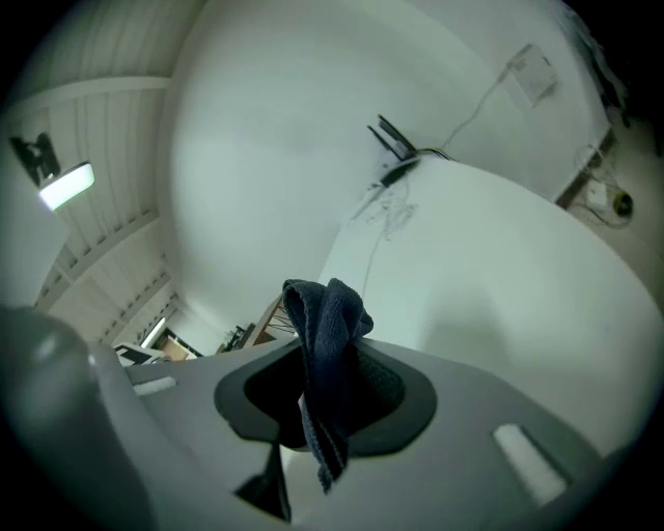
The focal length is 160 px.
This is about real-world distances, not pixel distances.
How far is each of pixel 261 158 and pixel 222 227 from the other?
2.432ft

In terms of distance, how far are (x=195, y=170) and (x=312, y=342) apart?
1562mm

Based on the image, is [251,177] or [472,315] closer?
[472,315]

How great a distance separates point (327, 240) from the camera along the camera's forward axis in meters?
1.09

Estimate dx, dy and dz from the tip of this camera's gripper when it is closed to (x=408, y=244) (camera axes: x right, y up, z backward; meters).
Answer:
(0.155, 0.085, -0.170)

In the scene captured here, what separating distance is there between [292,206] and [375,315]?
0.94m

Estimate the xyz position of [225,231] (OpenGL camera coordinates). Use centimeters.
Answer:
(-92.6, 26.1, -124.1)

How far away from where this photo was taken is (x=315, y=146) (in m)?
0.75

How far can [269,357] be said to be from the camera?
0.07 meters

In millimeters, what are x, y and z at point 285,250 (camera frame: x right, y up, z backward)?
(-351, 85, -1228)

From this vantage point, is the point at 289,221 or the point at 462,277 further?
the point at 289,221

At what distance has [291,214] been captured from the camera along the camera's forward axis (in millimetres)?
1027

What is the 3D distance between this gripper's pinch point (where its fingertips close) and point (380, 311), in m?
0.15

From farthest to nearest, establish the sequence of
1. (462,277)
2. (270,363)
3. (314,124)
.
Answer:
(314,124) > (462,277) > (270,363)

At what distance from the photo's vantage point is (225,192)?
1.01 m

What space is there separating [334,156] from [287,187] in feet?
1.13

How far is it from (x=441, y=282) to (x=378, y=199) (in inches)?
22.58

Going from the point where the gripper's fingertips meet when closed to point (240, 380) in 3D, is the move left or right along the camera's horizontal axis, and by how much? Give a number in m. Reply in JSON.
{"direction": "left", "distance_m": 0.030}

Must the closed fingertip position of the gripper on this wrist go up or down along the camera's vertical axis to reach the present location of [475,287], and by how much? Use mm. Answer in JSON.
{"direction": "up", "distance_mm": 26}

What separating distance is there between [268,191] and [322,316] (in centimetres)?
107.3

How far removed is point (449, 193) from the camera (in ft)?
0.80

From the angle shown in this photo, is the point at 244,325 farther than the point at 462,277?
Yes

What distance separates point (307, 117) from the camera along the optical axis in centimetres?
65.6

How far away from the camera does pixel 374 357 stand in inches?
2.87

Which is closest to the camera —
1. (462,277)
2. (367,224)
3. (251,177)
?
(462,277)

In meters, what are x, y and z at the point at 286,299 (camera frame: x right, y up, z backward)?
(-0.029, -0.026, -0.103)

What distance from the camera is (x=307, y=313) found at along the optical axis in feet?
0.31
